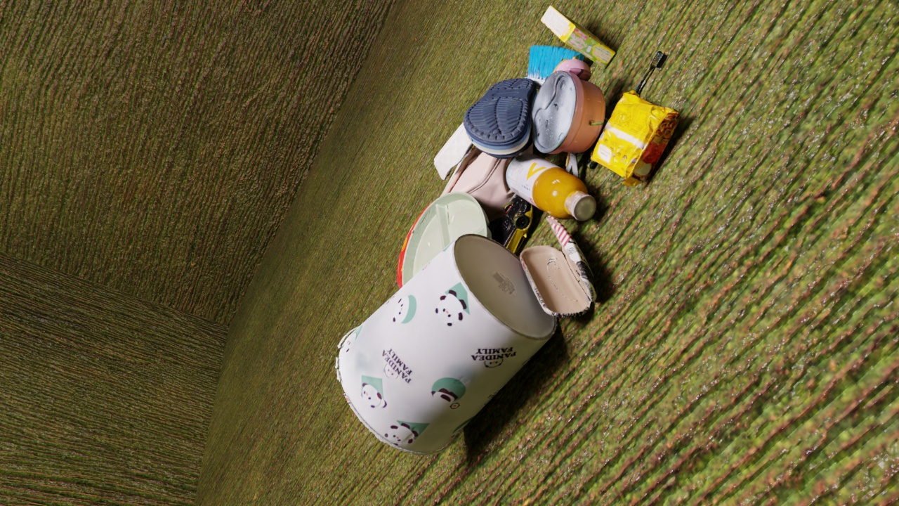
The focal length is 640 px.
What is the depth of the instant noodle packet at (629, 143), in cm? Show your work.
Edge pixels: (666, 107), (625, 184)
Real size ≈ 11.7 cm
Size in pixels = sqrt((666 - 625)^2 + (184 - 107)^2) = 87 px
Distance = focal length * real size / size in pixels = 640 * 11.7 / 87 = 86.1 cm
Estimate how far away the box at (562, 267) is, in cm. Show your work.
Edge pixels: (545, 218), (590, 307)
Real size ≈ 13.5 cm
Size in pixels = sqrt((590 - 545)^2 + (307 - 218)^2) = 100 px
Distance = focal length * real size / size in pixels = 640 * 13.5 / 100 = 86.4 cm
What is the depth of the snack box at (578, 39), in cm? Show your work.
Edge pixels: (543, 14), (610, 61)
Real size ≈ 13.4 cm
Size in pixels = sqrt((610 - 543)^2 + (61 - 14)^2) = 82 px
Distance = focal length * real size / size in pixels = 640 * 13.4 / 82 = 104.6 cm
